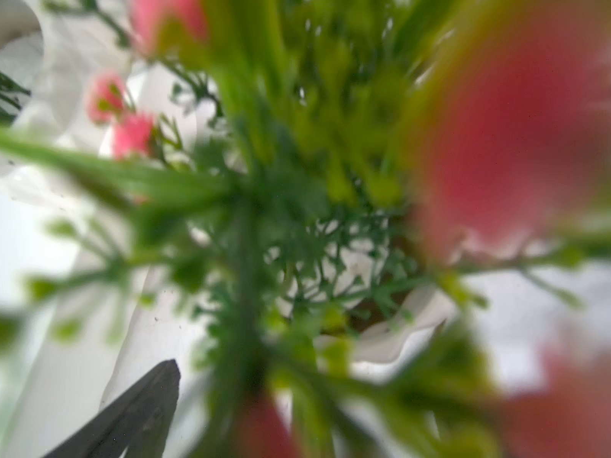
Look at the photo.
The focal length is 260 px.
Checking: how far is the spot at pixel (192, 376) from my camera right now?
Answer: The camera is 15.0 centimetres from the spot at pixel (192, 376).
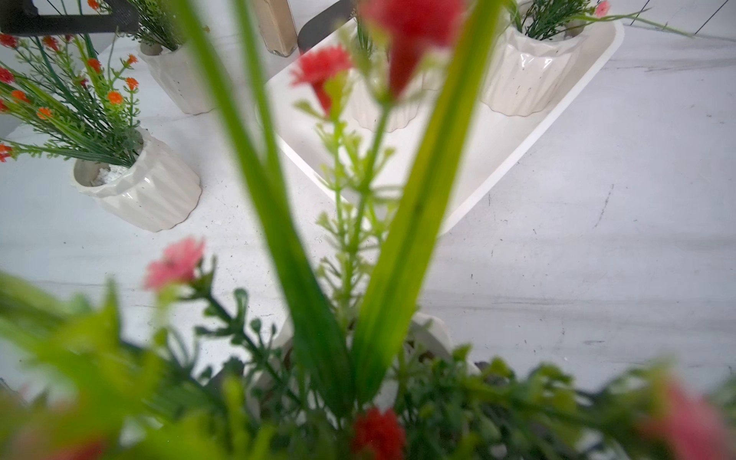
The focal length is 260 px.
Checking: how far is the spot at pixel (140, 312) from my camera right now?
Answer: The camera is 27.2 centimetres from the spot at pixel (140, 312).
